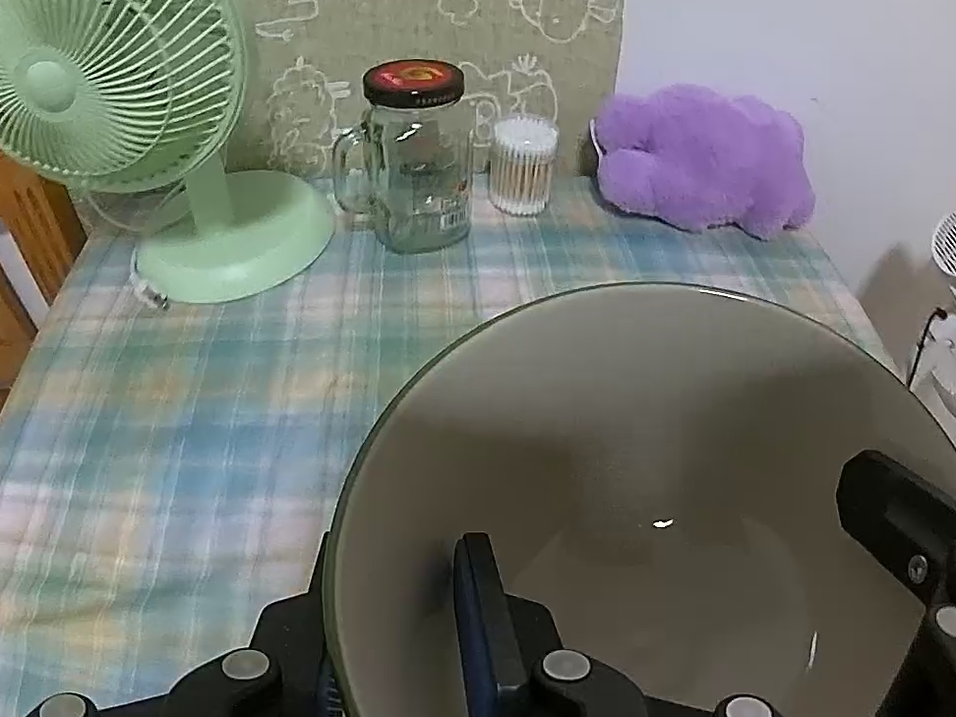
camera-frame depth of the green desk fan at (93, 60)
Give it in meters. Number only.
0.251
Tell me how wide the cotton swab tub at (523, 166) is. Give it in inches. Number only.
2.1
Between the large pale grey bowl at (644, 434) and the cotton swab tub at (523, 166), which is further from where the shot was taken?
cotton swab tub
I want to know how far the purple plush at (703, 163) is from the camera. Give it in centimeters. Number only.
43.9
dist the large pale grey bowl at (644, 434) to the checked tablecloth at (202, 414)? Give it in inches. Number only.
11.9
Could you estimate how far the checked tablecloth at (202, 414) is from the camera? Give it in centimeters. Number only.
37.4
